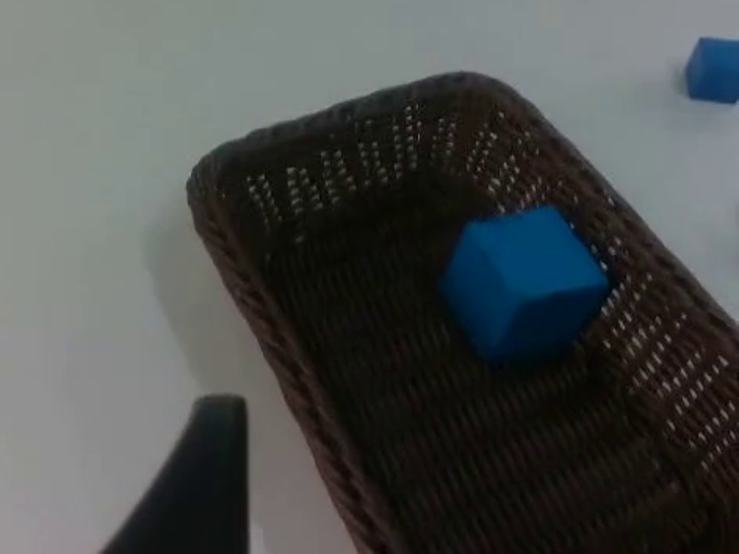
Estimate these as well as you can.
the blue cube width estimate (m)	0.072
the basket range from camera (m)	0.428
depth at the blue cube (m)	0.442
distance the basket at [262, 321] to the blue cube at [520, 284] (m)	0.121
